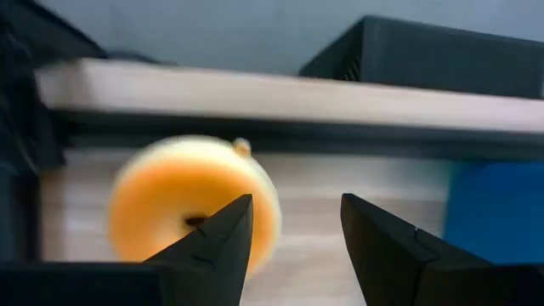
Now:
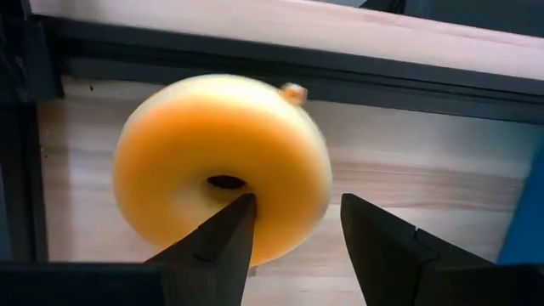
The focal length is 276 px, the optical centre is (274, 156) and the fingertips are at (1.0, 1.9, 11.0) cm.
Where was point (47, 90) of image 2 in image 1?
[52, 159]
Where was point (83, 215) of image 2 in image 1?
[74, 254]
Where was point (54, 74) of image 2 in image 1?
[57, 148]
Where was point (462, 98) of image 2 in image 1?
[392, 143]
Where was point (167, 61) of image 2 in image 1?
[144, 134]
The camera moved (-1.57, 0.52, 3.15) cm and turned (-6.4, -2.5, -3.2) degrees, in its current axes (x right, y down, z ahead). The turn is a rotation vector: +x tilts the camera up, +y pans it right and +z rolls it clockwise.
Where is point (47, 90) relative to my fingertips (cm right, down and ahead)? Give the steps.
Match in image 1: (52, 159)
Lens distortion: small
With the camera's turn undone = (52, 159) rotated by (6.4, 2.5, 3.2) degrees = (71, 117)
Disparity in y = 117 - 90 = 27 px
Pixels from centre = 117 - 156 = -39 px
Depth = (focal length · move down - pixels from centre · move ahead) / disparity = (276 · 0.52 - (-39) · 3.15) / 27 = (143.52 - (-122.85)) / 27 = 266.37 / 27 = 9.9 cm
Right of the camera ≈ -8.3 cm
Down from the camera ≈ -2.4 cm
Offset = (right, down, depth) - fingertips = (-8.3, -2.4, 9.9) - (1.0, 1.9, 11.0) = (-9.3, -4.3, -1.1) cm
Between the fingers? no
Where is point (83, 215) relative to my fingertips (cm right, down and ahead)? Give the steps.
Match in image 1: (74, 254)
Lens distortion: small, but there's too little parallax to triangulate reliably
Depth by eye ≈ 12.4 cm
Right of the camera = (x - centre x) · depth / focal length = (83 - 274) · 12.4 / 276 = -8.6 cm
Down from the camera = (y - centre y) · depth / focal length = (215 - 156) · 12.4 / 276 = 2.7 cm
Offset = (right, down, depth) - fingertips = (-8.6, 2.7, 12.4) - (1.0, 1.9, 11.0) = (-9.6, 0.8, 1.4) cm
Between the fingers? no
